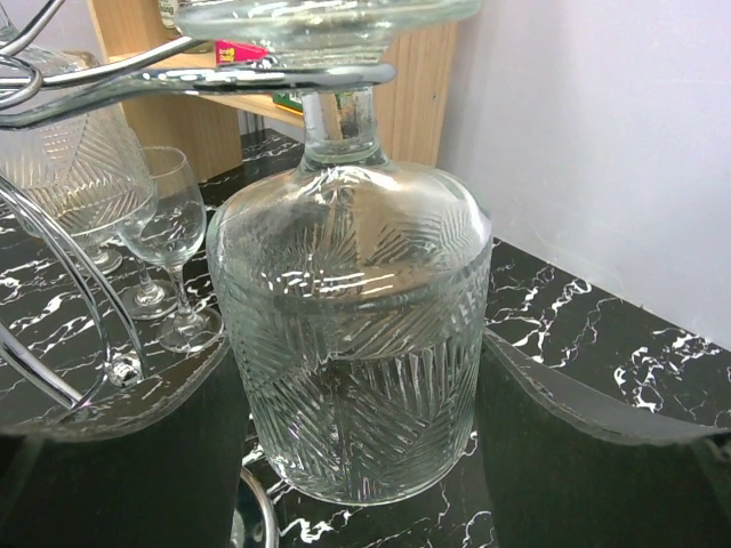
Out of pixel <540, 499> and pixel <644, 155>, the one further from the camera is pixel <644, 155>.
For pixel <641, 135> versus pixel <512, 225>, the deeper object is pixel <512, 225>.
Looking through the camera, pixel <660, 146> is about 47.6 cm away.
The estimated distance from pixel <644, 155> to pixel <540, 499> is 51.7 cm.
Depth-wise, of pixel <620, 80> and pixel <326, 289>, the nearer is pixel <326, 289>.
